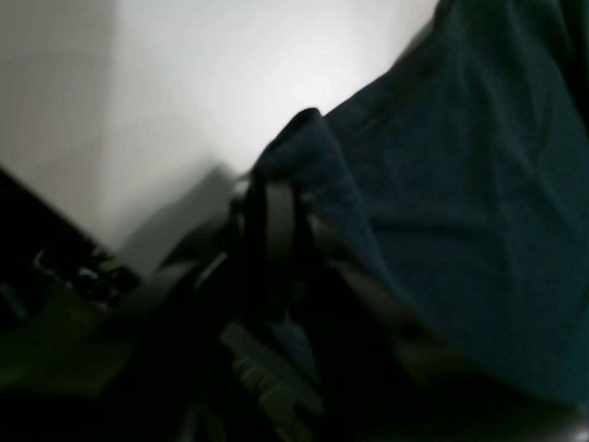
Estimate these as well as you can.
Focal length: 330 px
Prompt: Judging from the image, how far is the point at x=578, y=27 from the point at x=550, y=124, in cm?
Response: 8.3 centimeters

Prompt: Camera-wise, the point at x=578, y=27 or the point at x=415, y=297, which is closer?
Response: the point at x=415, y=297

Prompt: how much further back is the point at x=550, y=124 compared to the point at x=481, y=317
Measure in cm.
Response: 5.5 centimeters

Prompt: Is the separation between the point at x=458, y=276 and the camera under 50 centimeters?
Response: yes

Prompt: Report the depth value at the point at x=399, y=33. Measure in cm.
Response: 20.5 centimeters

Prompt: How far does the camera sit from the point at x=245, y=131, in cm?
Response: 16.0 centimeters

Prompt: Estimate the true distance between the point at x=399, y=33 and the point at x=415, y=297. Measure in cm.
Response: 15.5 centimeters

